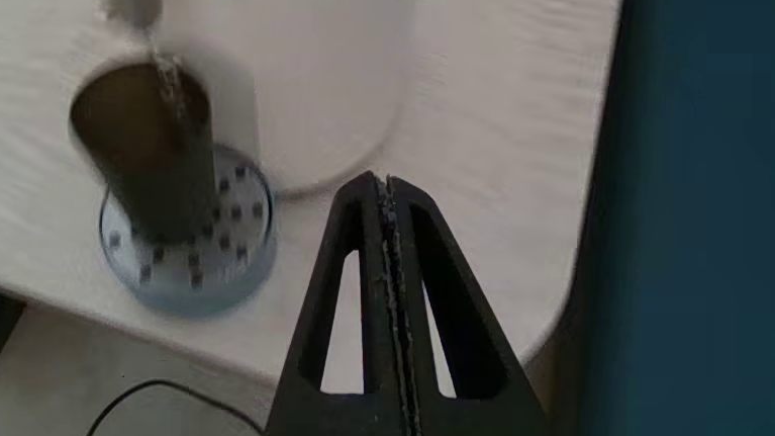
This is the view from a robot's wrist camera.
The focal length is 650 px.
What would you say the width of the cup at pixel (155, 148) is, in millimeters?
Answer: The cup at pixel (155, 148): about 69 mm.
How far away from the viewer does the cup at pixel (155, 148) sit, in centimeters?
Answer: About 37.9 cm.
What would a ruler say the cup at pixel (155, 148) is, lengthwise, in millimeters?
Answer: Maybe 108 mm.
